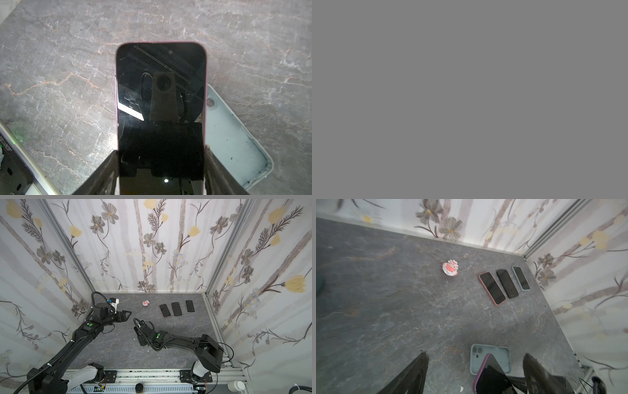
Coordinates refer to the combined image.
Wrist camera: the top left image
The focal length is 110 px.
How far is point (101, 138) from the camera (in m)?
0.203
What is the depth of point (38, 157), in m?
0.214
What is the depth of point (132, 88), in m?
0.084
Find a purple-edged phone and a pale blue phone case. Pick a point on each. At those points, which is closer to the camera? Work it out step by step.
Purple-edged phone: at (160, 101), depth: about 8.4 cm
Pale blue phone case: at (236, 143), depth: about 17.4 cm
Comparison: 8.4 < 17.4
Closer: purple-edged phone
